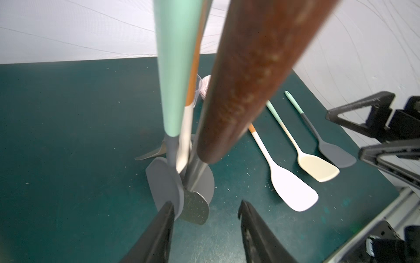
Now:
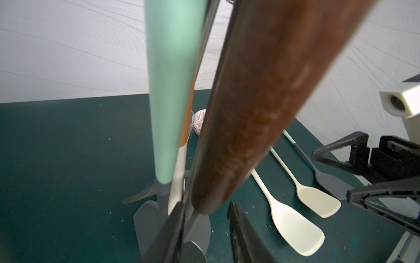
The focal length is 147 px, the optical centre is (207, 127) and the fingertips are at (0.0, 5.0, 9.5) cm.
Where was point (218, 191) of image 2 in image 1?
[221, 139]
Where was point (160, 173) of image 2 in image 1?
[169, 126]
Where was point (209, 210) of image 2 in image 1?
[213, 158]
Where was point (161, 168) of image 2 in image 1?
[170, 120]
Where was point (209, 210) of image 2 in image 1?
[212, 158]
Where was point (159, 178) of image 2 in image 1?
[167, 131]
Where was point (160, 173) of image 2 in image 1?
[168, 126]
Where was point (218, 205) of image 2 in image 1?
[221, 154]
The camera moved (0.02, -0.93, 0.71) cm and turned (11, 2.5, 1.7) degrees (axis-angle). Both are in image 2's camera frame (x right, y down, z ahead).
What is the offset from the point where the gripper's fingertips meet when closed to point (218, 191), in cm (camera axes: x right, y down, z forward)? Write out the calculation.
Same point in image 1: (221, 139)
Lens distortion: small, but non-square pixels can throw off triangulation
Estimated depth ≈ 6.8 cm
Right of the camera ≈ 0.5 cm
Down from the camera ≈ 2.8 cm
From the fingertips = (right, down, depth) − fingertips = (0.5, 2.8, 6.8) − (0.0, 5.0, 9.5) = (0.5, -2.2, -2.7) cm
Would the fingertips close on that exact spot? no
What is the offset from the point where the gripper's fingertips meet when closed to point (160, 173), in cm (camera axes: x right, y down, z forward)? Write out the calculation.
Same point in image 1: (169, 126)
Lens distortion: small, but non-square pixels can throw off triangulation
Estimated depth ≈ 10.0 cm
Right of the camera = (x − centre x) × depth / focal length = (160 − 207) × 10.0 / 147 = -3.2 cm
Down from the camera = (y − centre y) × depth / focal length = (173 − 127) × 10.0 / 147 = 3.1 cm
From the fingertips = (right, down, depth) − fingertips = (-3.2, 3.1, 10.0) − (0.0, 5.0, 9.5) = (-3.2, -1.9, 0.5) cm
Would the fingertips close on that exact spot? maybe
